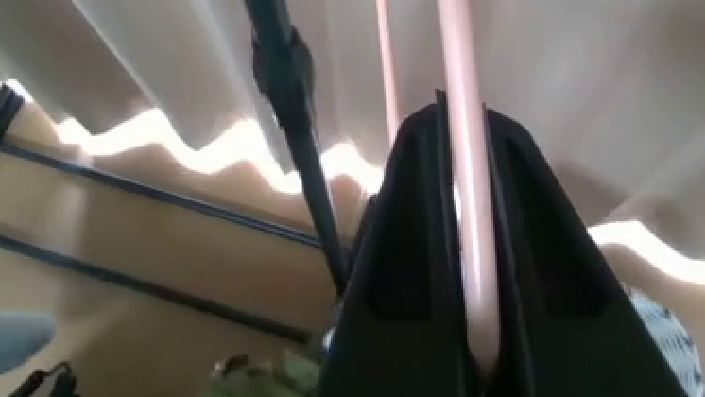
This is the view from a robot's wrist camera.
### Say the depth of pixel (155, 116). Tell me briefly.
In camera coordinates, pixel (155, 116) has a depth of 108.3 centimeters.

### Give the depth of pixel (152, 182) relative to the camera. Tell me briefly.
From the viewpoint of this photo, pixel (152, 182) is 110.9 centimeters away.

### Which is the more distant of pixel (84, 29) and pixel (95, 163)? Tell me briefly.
As for pixel (84, 29) and pixel (95, 163), the farther away is pixel (95, 163).

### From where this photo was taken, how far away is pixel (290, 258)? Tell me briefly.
Along the camera's viewing axis, pixel (290, 258) is 107.1 centimeters out.

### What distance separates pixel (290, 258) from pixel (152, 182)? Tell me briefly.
The direct distance between pixel (290, 258) and pixel (152, 182) works out to 27.8 centimeters.

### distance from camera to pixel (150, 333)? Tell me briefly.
Relative to the camera, pixel (150, 333) sits at a depth of 105.5 centimeters.

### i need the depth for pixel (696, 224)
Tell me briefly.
The range from the camera to pixel (696, 224) is 90.2 centimeters.

